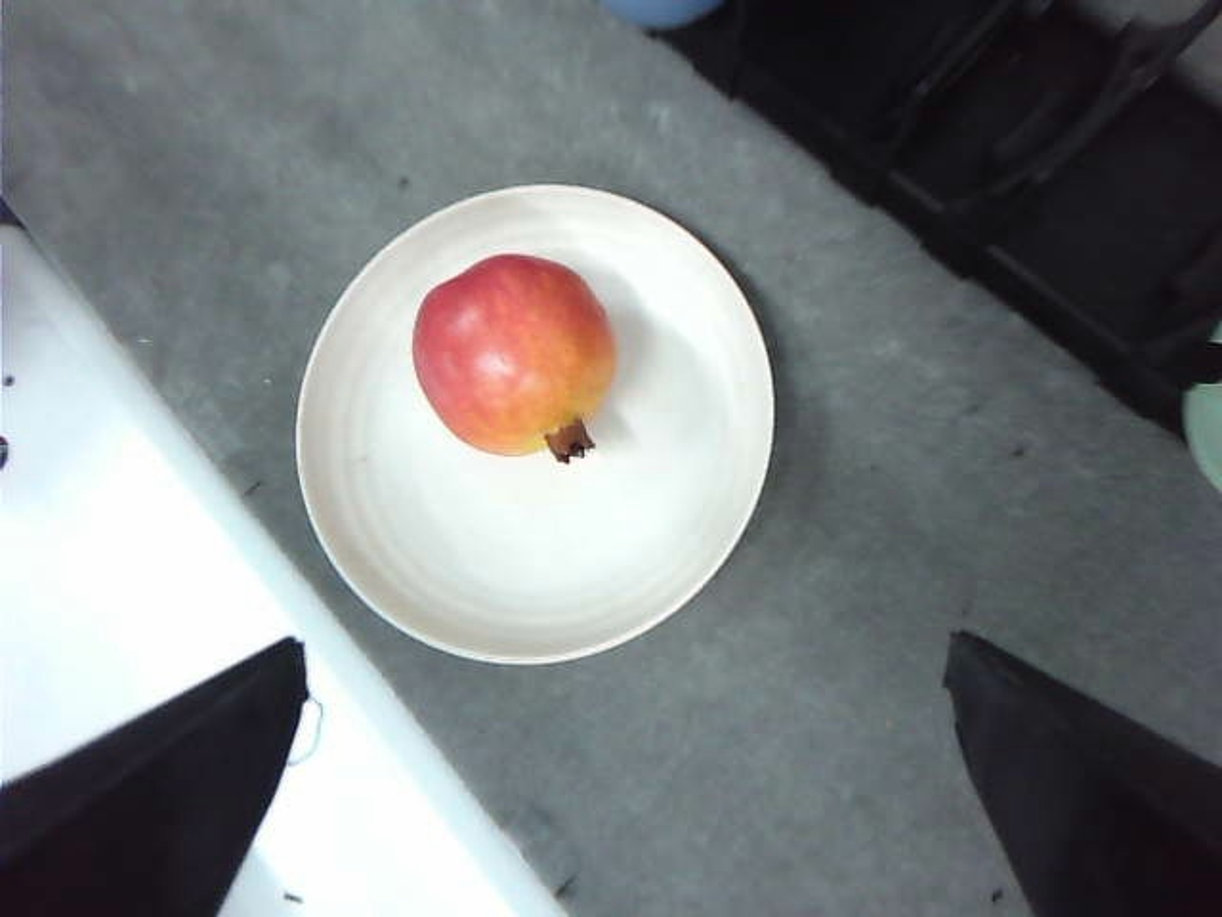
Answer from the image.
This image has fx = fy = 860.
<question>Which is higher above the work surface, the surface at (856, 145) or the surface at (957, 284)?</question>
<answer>surface at (856, 145)</answer>
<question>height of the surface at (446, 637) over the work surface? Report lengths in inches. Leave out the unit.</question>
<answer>1.0</answer>
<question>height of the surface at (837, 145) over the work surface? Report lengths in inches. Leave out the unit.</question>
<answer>0.7</answer>
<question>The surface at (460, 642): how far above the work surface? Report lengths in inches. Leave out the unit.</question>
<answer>0.9</answer>
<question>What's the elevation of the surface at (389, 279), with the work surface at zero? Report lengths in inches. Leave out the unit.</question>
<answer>0.8</answer>
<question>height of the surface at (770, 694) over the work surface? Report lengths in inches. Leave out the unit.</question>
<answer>0.0</answer>
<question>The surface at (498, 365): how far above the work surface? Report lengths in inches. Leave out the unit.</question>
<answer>2.9</answer>
